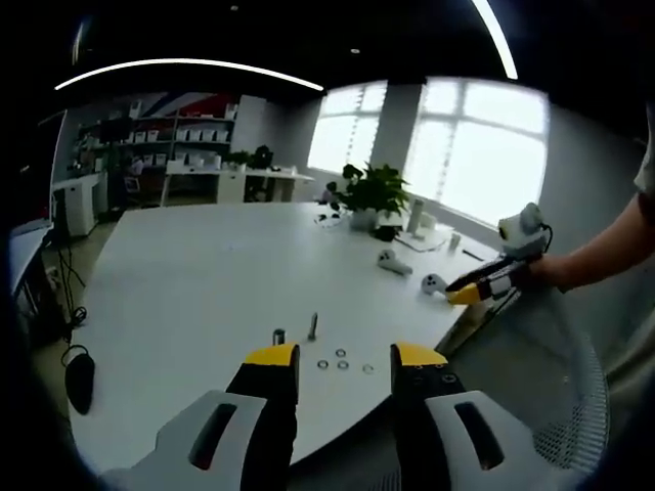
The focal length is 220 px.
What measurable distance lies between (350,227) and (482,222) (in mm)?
1982

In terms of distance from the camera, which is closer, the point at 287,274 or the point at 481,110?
the point at 287,274

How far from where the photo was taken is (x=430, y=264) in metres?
0.881

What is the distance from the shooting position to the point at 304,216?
1.145 metres

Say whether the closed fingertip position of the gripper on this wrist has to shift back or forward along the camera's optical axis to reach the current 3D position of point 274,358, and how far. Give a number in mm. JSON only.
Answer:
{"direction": "back", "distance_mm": 35}

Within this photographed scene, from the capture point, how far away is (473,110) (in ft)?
6.624

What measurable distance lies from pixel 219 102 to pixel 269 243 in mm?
5757

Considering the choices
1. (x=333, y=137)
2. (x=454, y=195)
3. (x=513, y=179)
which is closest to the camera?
(x=513, y=179)

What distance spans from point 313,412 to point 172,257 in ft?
1.809

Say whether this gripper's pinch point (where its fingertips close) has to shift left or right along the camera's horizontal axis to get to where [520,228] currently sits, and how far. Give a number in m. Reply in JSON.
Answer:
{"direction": "right", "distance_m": 0.259}

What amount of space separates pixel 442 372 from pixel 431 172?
3004 millimetres

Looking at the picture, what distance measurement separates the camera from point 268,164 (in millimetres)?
3697

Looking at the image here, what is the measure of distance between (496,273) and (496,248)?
2422 mm

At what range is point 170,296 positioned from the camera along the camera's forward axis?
355 mm

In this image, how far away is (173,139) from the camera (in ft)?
11.209

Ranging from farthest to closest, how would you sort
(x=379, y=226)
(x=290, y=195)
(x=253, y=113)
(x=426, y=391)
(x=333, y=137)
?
(x=253, y=113) > (x=333, y=137) > (x=290, y=195) > (x=379, y=226) > (x=426, y=391)

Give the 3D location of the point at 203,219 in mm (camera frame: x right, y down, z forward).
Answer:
(-602, -134, 794)

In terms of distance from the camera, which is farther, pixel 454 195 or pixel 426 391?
pixel 454 195

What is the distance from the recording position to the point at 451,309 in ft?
1.868

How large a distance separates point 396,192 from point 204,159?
126.64 inches

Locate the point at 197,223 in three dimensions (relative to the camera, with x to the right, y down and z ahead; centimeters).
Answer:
(-59.4, -11.0, 73.9)

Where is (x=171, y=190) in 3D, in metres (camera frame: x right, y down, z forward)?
(-3.912, -1.364, 3.690)

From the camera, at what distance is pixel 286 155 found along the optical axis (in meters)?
5.249

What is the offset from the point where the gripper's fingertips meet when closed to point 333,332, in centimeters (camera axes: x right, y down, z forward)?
(-1.5, 11.1, 27.8)

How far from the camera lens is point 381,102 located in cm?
310.7

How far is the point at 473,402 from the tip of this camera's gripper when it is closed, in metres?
0.088

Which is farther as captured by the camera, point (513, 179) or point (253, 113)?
point (253, 113)
